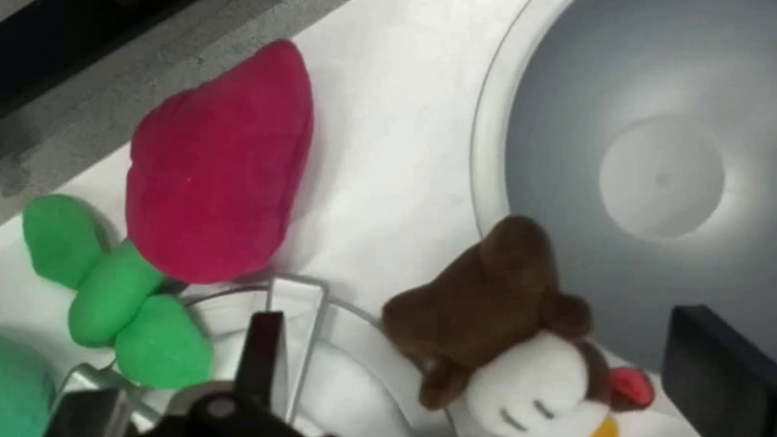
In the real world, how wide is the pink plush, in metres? About 0.053 meters across.
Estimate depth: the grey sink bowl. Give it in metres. The grey sink bowl sits about 0.238 meters away.
